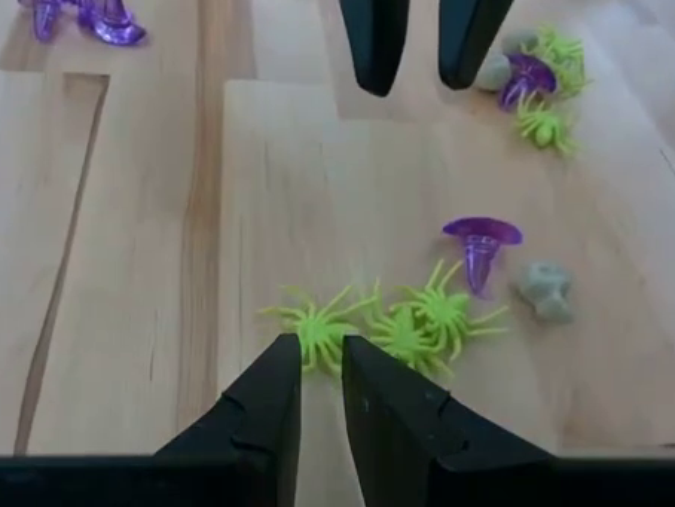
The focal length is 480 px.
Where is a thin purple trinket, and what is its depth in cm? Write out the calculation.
Pixel: (485, 232)
Opposite edges: (465, 260), (520, 234)
Size in pixels = sqrt((520 - 465)**2 + (260 - 234)**2) = 61 px
True size ~ 1.8 cm
Depth = focal length * true size / size in pixels = 480 * 1.8 / 61 = 14.2 cm
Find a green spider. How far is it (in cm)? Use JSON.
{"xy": [320, 326], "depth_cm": 13.1}
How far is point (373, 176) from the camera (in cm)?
16.7
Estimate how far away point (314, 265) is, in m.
0.14
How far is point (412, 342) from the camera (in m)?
0.13
